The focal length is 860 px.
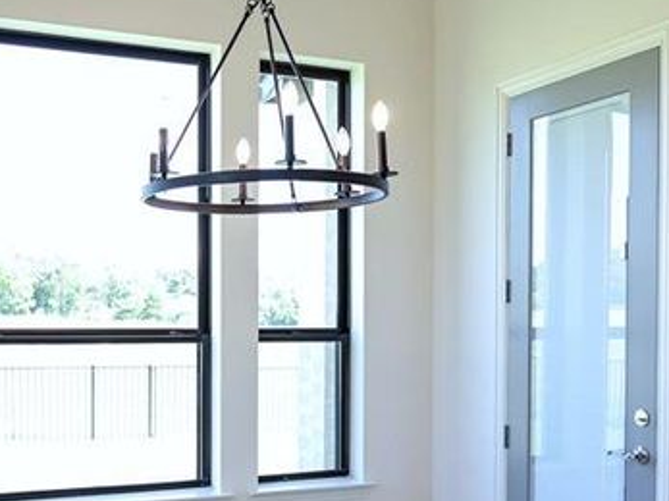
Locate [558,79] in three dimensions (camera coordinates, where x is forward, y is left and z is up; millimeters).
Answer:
(3895, -918, 702)

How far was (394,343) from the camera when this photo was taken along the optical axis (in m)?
4.44

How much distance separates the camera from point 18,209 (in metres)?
3.71

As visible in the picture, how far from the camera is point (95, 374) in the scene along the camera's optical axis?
12.5 feet

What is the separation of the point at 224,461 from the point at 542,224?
5.87 feet

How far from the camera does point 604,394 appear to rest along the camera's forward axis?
141 inches

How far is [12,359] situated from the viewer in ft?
11.9

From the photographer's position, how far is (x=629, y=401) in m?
3.45

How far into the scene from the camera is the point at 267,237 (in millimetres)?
4232

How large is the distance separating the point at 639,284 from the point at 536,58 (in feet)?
3.74

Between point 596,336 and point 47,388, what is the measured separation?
7.68 ft

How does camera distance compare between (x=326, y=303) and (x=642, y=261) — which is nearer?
(x=642, y=261)

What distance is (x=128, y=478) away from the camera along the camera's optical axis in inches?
152

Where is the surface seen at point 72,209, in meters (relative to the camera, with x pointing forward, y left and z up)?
(3.83, 1.20, 0.19)

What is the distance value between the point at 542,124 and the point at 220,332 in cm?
170

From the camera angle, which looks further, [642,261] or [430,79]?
[430,79]

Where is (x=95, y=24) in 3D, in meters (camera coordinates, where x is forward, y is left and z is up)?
(3.77, 1.05, 0.98)

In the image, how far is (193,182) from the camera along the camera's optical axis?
6.82ft

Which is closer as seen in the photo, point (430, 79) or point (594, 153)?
point (594, 153)

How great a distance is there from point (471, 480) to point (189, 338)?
154 cm

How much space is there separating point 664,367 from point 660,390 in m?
0.09
